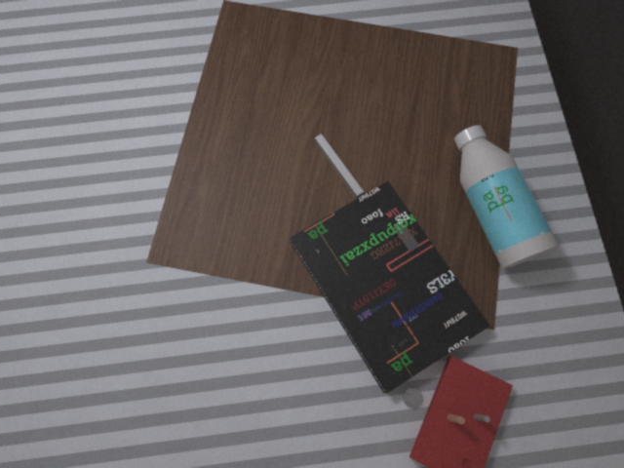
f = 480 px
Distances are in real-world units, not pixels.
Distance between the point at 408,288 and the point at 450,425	5.2 inches
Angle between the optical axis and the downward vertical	16°
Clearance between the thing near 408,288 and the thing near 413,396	0.3 inches
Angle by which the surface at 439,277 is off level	0°
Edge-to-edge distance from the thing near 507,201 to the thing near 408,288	1.7 inches
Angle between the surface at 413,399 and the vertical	90°
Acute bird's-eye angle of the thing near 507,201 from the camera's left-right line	70°
